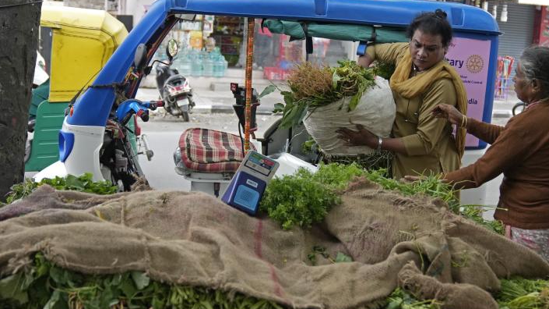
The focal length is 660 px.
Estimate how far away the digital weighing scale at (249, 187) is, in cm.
295.3
